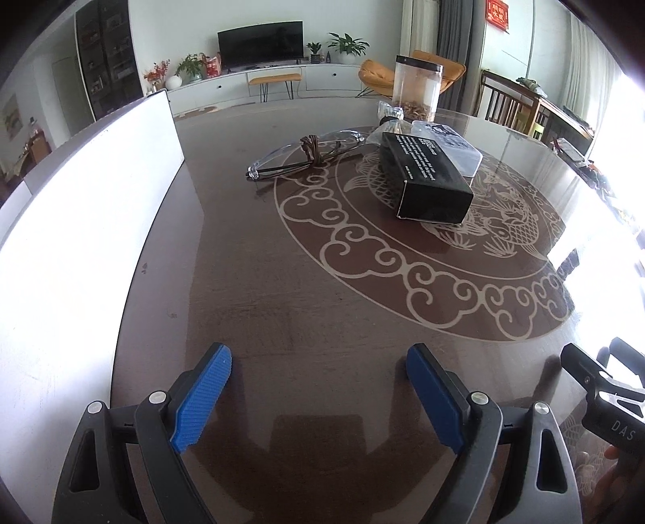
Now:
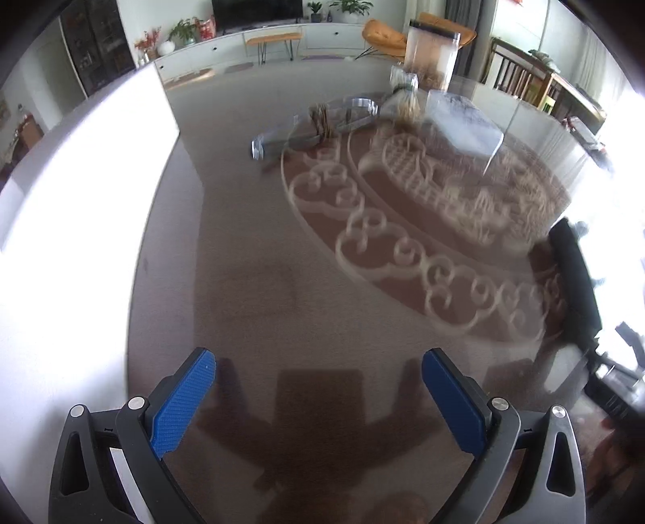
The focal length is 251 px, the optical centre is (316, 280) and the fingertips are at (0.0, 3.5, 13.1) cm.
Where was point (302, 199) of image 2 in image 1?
[291, 217]
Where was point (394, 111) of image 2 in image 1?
[379, 140]
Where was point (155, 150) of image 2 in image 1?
[160, 169]
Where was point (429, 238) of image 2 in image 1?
[410, 248]
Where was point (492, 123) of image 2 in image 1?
[472, 146]
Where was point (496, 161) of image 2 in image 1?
[477, 180]
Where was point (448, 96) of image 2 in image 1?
[430, 125]
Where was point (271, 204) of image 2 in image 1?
[263, 221]
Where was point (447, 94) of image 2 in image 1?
[430, 123]
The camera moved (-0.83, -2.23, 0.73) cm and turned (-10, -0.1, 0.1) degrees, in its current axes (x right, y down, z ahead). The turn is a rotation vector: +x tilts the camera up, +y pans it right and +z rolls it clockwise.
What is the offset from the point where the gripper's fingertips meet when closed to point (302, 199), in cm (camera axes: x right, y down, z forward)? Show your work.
Match in image 1: (291, 217)
Lens distortion: small
With the camera's turn undone = (291, 217) rotated by (10, 0.1, -0.1) degrees = (290, 168)
Parallax in y = 168 - 199 = -31 px
Pixels from centre = 168 - 280 = -112 px
Depth = (focal length × move down - pixels from centre × move ahead) / parallax = (251 × (-2.23) - (-112) × 0.73) / (-31) = (-559.73 - (-81.76)) / (-31) = -477.97 / (-31) = 15.4 cm
Right of the camera ≈ -0.9 cm
Down from the camera ≈ -5.2 cm
From the fingertips = (right, down, depth) - fingertips = (-0.9, -5.2, 15.4) - (0.0, 3.5, 13.1) = (-0.9, -8.7, 2.3) cm
Between the fingers? no
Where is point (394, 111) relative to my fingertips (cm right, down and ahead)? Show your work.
Match in image 1: (379, 140)
Lens distortion: too large to triangulate
Depth by eye ≈ 19.3 cm
Right of the camera ≈ 7.4 cm
Down from the camera ≈ -16.3 cm
From the fingertips = (right, down, depth) - fingertips = (7.4, -16.3, 19.3) - (0.0, 3.5, 13.1) = (7.4, -19.8, 6.2) cm
Between the fingers? no
